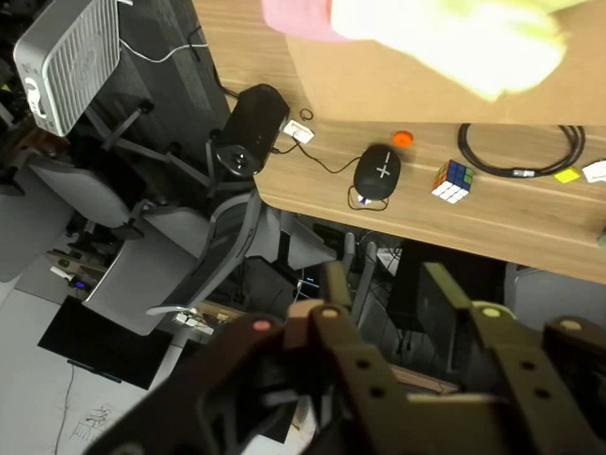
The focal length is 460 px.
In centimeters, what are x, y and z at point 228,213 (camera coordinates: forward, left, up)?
(214.9, 34.6, 6.6)

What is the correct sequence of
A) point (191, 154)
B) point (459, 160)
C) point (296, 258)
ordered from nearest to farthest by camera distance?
point (459, 160)
point (296, 258)
point (191, 154)

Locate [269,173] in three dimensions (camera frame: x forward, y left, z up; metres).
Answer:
(1.273, 0.093, 0.149)

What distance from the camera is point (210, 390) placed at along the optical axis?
9.4 centimetres

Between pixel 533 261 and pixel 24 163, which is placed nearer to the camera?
pixel 533 261

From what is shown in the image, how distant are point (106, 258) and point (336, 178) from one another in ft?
7.475

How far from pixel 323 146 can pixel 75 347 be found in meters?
2.657

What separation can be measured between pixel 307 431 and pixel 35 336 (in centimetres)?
203.0

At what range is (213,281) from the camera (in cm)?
179.4

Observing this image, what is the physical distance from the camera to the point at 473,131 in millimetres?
898

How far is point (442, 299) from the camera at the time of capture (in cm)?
14.6

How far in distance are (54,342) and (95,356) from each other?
308mm

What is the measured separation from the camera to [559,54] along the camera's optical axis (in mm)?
420

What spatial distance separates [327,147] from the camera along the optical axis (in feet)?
3.596

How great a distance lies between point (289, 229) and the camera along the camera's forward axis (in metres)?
1.930

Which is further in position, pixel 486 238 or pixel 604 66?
pixel 486 238

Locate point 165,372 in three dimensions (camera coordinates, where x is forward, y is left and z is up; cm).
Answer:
(295.6, 88.2, -93.1)

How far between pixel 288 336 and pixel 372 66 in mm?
438

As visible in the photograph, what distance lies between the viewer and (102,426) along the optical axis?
296.9 centimetres

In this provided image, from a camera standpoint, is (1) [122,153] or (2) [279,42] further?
(1) [122,153]

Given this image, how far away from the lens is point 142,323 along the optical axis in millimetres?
2506

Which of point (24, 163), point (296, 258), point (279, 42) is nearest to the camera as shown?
point (279, 42)

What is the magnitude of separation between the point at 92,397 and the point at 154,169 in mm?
1563
